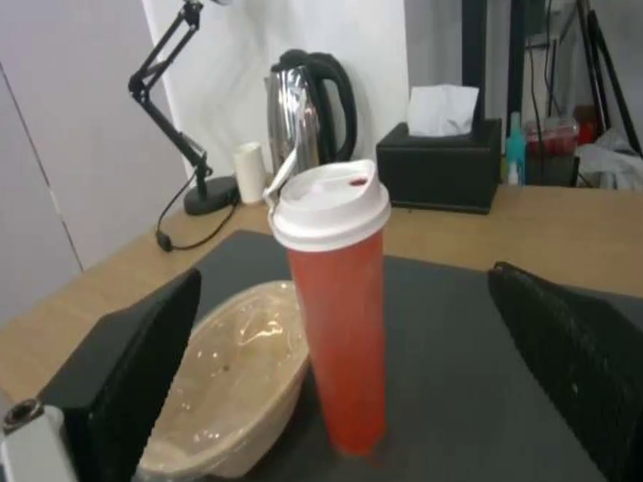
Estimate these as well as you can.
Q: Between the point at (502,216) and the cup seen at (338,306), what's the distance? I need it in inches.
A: Roughly 18.2 inches.
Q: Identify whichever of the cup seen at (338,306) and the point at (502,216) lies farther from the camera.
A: The point at (502,216).
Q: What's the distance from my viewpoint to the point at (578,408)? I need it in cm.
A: Roughly 8.7 centimetres.
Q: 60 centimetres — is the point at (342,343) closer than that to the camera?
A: Yes.
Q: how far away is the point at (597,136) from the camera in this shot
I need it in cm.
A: Roughly 242.5 centimetres.
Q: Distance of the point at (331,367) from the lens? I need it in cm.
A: Roughly 28.8 centimetres.
